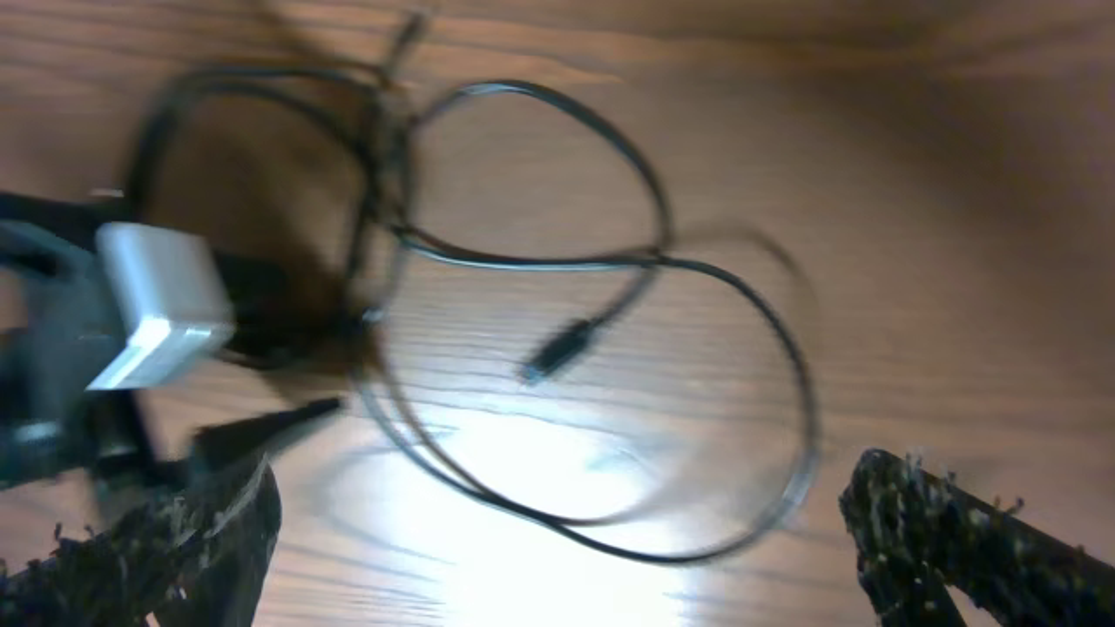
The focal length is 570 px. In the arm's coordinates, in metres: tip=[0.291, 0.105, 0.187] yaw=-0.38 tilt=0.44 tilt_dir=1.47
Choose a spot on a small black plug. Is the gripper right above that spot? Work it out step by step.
Small black plug: pixel (567, 345)
Where the gripper would land: (603, 375)
Offset right in the image ≈ -0.019 m
Offset up in the image ≈ 0.015 m
Image right, in the arm's axes = (cos(yaw), sin(yaw)) = (cos(-0.38), sin(-0.38)) = (0.929, -0.371)
Image up, in the arm's axes = (-sin(yaw), cos(yaw)) = (0.371, 0.929)
Move = offset right × image right + offset up × image up = -0.019 × (0.929, -0.371) + 0.015 × (0.371, 0.929) = (-0.012, 0.021) m
New position = tip + move = (0.291, 0.105) + (-0.012, 0.021) = (0.279, 0.126) m
Length of the move = √((-0.012)² + 0.021²) = 0.024 m
Lined up (within 0.02 m)? 0.024 ≥ 0.02, so no
